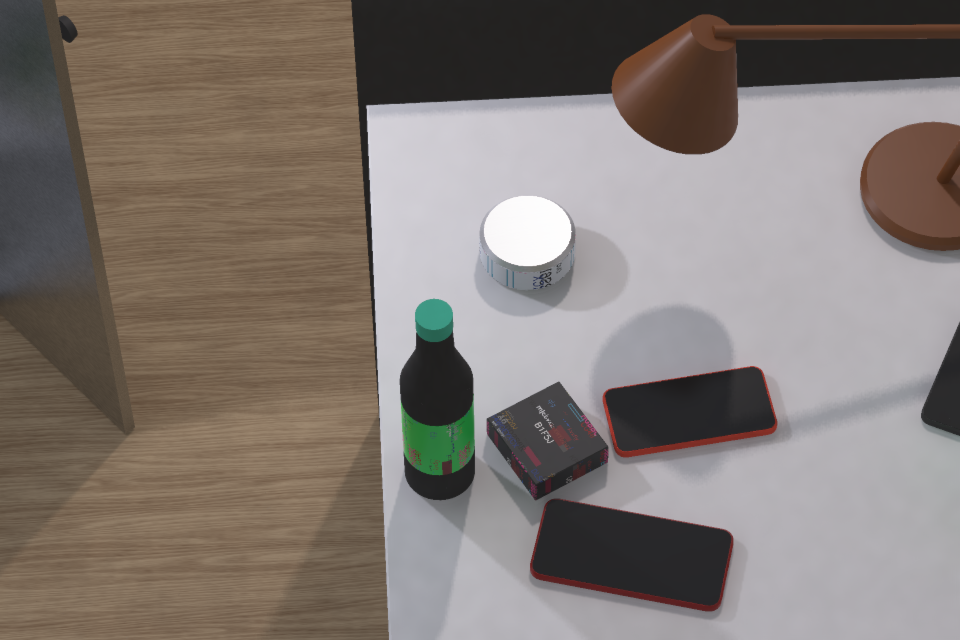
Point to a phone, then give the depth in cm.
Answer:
(632,554), 255.3 cm

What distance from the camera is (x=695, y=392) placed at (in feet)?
8.676

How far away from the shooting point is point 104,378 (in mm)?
3416

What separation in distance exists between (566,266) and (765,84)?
41.1 centimetres

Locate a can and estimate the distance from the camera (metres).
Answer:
(527,242), 2.704 metres

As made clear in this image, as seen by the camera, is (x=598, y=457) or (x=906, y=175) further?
(x=906, y=175)

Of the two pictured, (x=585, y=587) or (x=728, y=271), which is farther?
(x=728, y=271)

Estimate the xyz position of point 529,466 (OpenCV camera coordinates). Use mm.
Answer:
(42, 123, 2582)

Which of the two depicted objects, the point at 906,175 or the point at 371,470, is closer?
the point at 906,175

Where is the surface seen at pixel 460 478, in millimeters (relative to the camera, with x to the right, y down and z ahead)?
(-16, 133, 2577)

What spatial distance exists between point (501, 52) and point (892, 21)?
37.6 cm

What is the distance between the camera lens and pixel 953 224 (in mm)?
2732

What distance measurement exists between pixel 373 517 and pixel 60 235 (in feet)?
1.581

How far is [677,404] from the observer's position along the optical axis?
2638mm

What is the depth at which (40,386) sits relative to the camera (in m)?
3.522

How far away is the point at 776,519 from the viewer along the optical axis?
258.1 centimetres

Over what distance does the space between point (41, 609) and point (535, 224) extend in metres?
0.920

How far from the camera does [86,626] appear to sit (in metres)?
3.342

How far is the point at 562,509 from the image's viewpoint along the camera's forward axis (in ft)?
8.460
